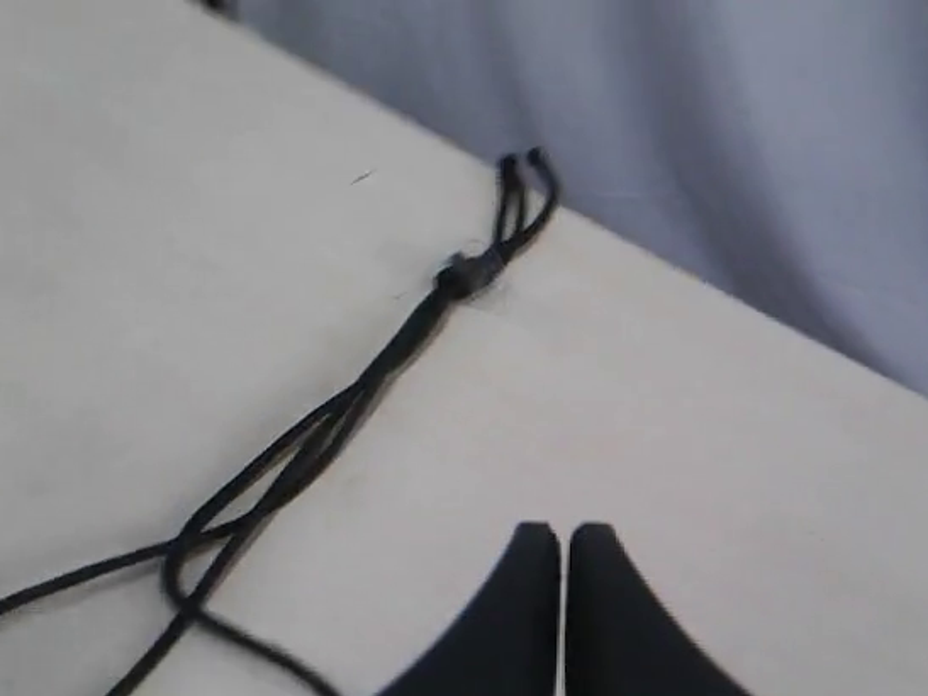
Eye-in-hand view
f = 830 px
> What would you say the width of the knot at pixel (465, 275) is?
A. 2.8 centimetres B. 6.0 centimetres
A
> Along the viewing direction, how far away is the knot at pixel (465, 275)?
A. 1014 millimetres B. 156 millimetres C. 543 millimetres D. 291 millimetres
C
